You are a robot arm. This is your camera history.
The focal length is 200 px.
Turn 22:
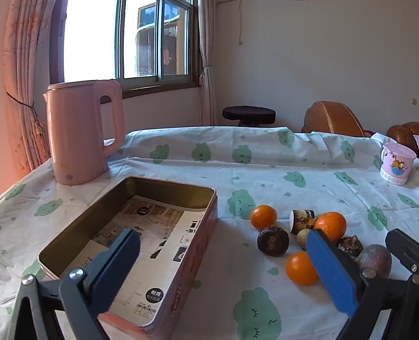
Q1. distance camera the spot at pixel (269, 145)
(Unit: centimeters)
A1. 45.5 cm

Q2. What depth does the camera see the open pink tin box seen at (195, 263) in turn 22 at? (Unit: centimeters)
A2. 18.7 cm

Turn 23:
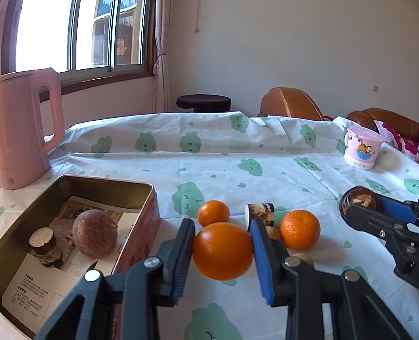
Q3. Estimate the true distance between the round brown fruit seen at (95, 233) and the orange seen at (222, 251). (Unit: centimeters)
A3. 12.6 cm

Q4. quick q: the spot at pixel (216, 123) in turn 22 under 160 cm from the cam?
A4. no

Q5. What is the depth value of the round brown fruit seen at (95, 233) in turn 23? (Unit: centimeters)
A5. 15.5 cm

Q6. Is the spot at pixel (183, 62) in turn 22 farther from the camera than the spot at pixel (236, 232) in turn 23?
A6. yes

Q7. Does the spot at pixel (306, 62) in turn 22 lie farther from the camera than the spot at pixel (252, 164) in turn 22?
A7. yes

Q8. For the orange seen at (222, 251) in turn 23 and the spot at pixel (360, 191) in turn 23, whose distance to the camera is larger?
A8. the spot at pixel (360, 191) in turn 23

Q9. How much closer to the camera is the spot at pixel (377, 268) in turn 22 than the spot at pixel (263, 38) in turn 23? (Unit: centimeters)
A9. 187.0 cm

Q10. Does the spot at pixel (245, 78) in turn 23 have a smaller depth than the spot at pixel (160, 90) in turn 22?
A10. no

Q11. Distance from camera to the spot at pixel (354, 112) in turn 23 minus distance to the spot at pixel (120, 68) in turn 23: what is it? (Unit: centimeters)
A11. 44.3 cm

